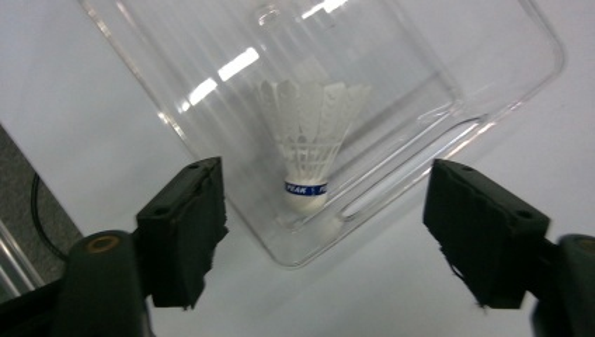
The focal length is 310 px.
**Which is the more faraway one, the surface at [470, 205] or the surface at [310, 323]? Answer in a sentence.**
That would be the surface at [310, 323].

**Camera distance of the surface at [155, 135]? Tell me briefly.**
Roughly 20cm from the viewpoint.

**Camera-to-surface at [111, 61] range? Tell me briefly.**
20cm, roughly.

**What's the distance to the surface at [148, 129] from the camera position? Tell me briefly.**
Estimated at 20cm.

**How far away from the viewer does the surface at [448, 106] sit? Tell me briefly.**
21cm.

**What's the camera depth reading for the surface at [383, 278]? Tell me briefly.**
21cm from the camera.

